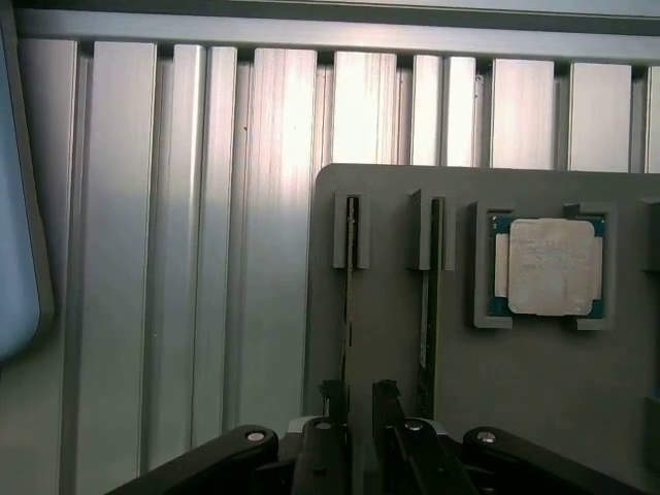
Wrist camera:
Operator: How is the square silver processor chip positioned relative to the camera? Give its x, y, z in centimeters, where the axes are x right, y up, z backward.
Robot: (10.0, -0.6, -18.0)
